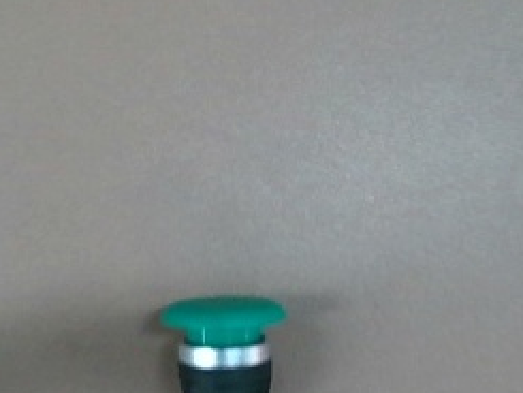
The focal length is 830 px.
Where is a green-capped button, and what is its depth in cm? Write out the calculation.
Pixel: (210, 319)
Opposite edges: (165, 325), (284, 316)
Apparent size = √((284 - 165)² + (325 - 316)²) = 119 px
Physical size ≈ 3.9 cm
Depth = focal length × physical size / apparent size = 830 × 3.9 / 119 = 27.2 cm
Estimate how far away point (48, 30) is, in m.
0.27
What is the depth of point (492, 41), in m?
0.27
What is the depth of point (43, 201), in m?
0.28
